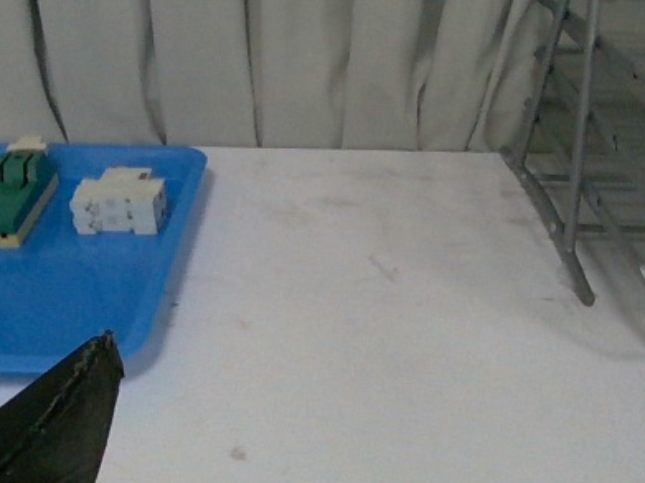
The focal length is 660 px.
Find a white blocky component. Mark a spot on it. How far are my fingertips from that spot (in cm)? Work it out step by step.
Where the fingertips would meet: at (375, 343), depth ≈ 10.2 cm
White blocky component: at (122, 201), depth ≈ 58.2 cm
Ahead = object depth - fingertip depth = 58.2 - 10.2 = 48.0 cm
Right of the fingertips ≈ -18.1 cm
Down from the fingertips ≈ -2.4 cm
Straight-line distance = sqrt(ahead^2 + right^2 + down^2) = sqrt(48.0^2 + (-18.1)^2 + (-2.4)^2) = 51.4 cm
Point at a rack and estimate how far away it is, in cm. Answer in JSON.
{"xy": [639, 178], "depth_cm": 47.5}
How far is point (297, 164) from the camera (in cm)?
72.8
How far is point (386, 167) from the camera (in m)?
0.72
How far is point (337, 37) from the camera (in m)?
0.68
